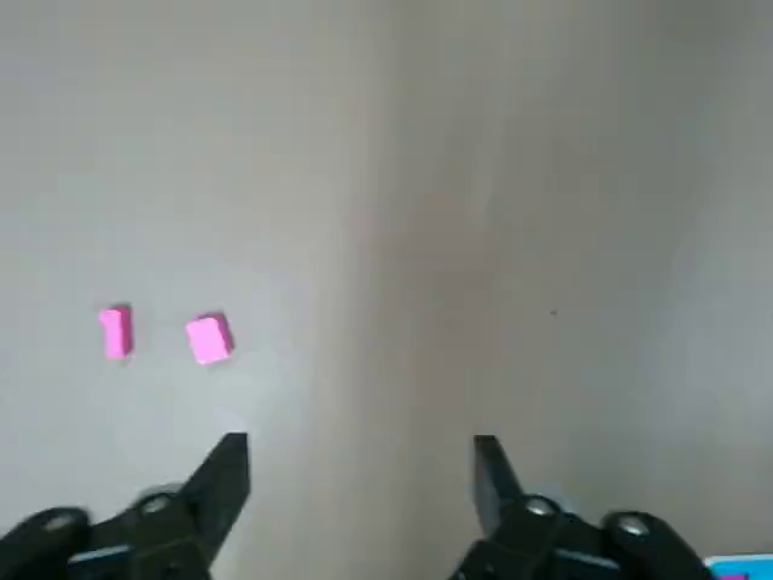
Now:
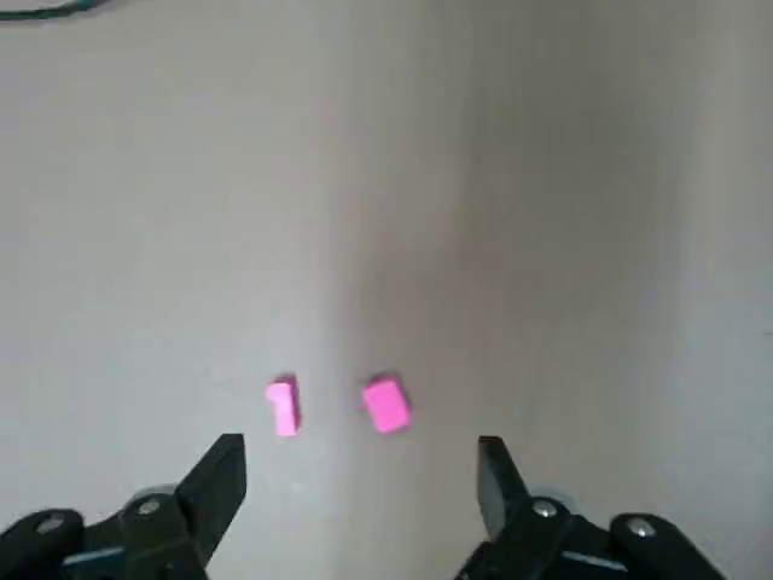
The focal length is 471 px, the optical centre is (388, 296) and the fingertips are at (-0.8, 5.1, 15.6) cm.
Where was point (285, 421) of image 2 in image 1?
[115, 344]
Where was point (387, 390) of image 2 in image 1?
[207, 326]
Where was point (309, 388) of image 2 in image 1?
[140, 317]
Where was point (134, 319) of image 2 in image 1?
out of view
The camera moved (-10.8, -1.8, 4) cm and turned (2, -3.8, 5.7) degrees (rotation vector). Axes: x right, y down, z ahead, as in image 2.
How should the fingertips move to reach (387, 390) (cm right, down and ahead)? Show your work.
Same point in image 1: (207, 326)
Lens distortion: small
Corrected for the turn = (207, 326) rotated by (-2, 3.8, -5.7) degrees = (246, 358)
Shift in x = 246 - 387 = -141 px
Pixels from centre = 246 - 388 = -142 px
Depth = (focal length * move right - pixels from centre * move ahead) / shift = (471 * (-10.8) - (-142) * 4) / (-141) = (-5086.8 - (-568)) / (-141) = -4518.8 / (-141) = 32.0 cm
Right of the camera = (x - centre x) * depth / focal length = (387 - 388) * 32.0 / 471 = -0.1 cm
Down from the camera = (y - centre y) * depth / focal length = (390 - 296) * 32.0 / 471 = 6.4 cm
Offset = (right, down, depth) - fingertips = (-0.1, 6.4, 32.0) - (-0.8, 5.1, 15.6) = (0.7, 1.3, 16.4) cm
Between the fingers? no
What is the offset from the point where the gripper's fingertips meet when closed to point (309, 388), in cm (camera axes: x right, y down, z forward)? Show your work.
Same point in image 1: (140, 317)
Lens distortion: small
Corrected for the turn = (140, 317) rotated by (-2, 3.8, -5.7) degrees = (182, 355)
Shift in x = 182 - 309 = -127 px
Pixels from centre = 182 - 388 = -206 px
Depth = (focal length * move right - pixels from centre * move ahead) / shift = (471 * (-10.8) - (-206) * 4) / (-127) = (-5086.8 - (-824)) / (-127) = -4262.8 / (-127) = 33.6 cm
Right of the camera = (x - centre x) * depth / focal length = (309 - 388) * 33.6 / 471 = -5.6 cm
Down from the camera = (y - centre y) * depth / focal length = (388 - 296) * 33.6 / 471 = 6.6 cm
Offset = (right, down, depth) - fingertips = (-5.6, 6.6, 33.6) - (-0.8, 5.1, 15.6) = (-4.8, 1.5, 18.0) cm
Between the fingers? no
